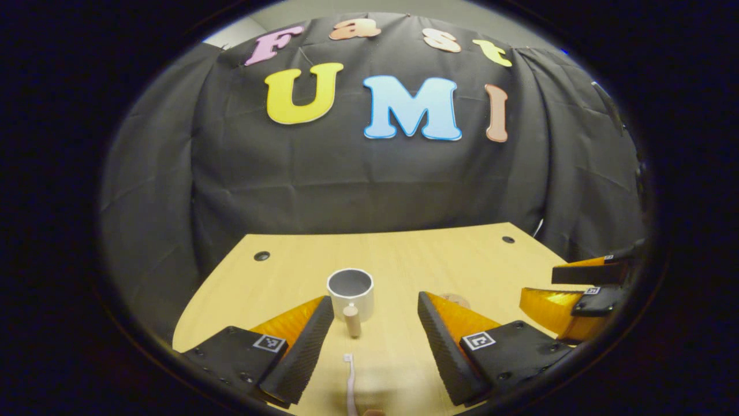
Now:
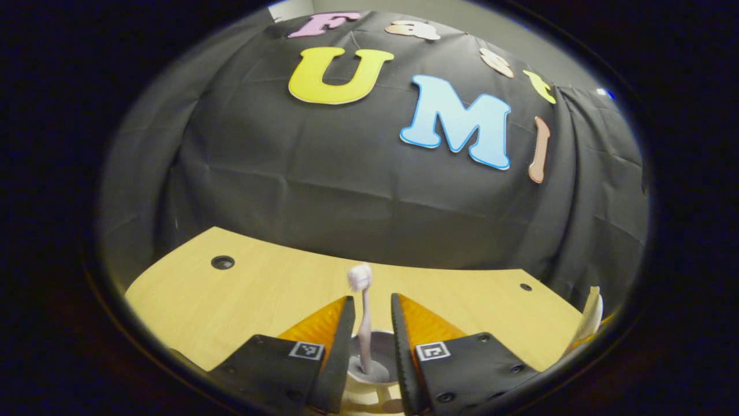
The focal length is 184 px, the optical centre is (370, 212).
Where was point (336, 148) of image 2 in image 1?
[320, 156]
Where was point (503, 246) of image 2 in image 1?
[482, 204]
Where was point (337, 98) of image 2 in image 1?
[310, 115]
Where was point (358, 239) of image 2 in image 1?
[354, 216]
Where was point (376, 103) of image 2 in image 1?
[340, 111]
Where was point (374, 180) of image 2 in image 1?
[354, 172]
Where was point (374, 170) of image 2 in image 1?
[351, 164]
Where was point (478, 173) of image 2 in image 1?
[434, 148]
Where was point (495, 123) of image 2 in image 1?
[442, 102]
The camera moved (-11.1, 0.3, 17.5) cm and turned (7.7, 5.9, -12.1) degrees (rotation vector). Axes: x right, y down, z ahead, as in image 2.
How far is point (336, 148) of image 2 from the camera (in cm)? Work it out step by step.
Match in image 1: (320, 156)
Lens distortion: too large to triangulate
Estimated depth ≈ 45.7 cm
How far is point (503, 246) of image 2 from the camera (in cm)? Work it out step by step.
Match in image 1: (482, 204)
Lens distortion: too large to triangulate
Estimated depth ≈ 57.9 cm
